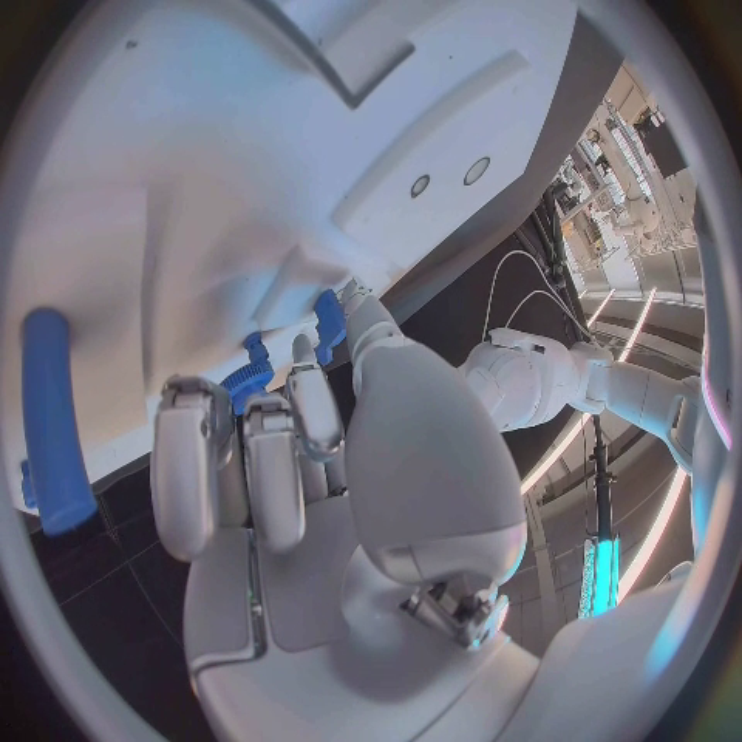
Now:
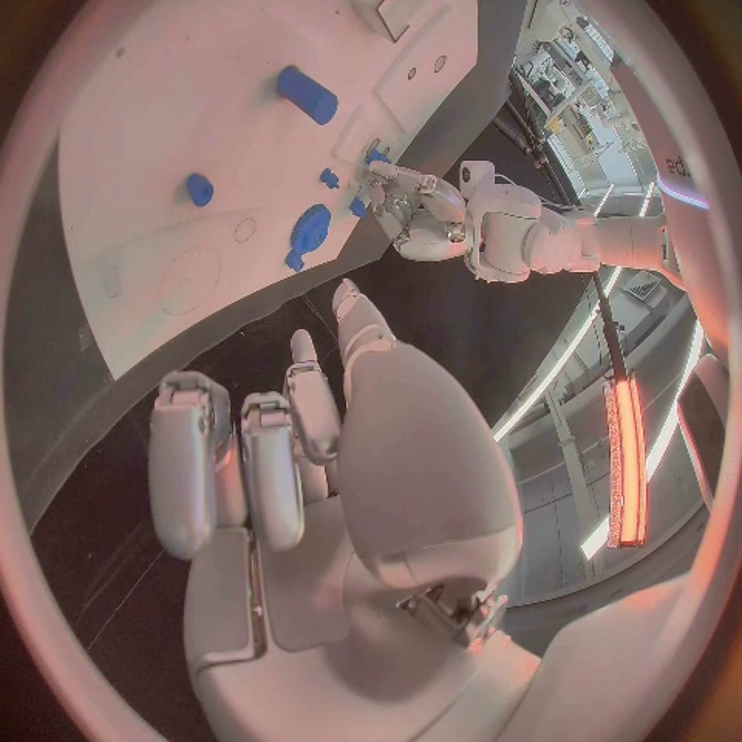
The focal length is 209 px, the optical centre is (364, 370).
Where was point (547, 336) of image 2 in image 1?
[533, 454]
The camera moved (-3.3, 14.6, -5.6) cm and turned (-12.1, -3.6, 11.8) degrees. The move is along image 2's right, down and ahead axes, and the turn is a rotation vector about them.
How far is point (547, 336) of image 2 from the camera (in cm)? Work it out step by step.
Same point in image 1: (533, 454)
Lens distortion: too large to triangulate
Estimated depth ≈ 96.1 cm
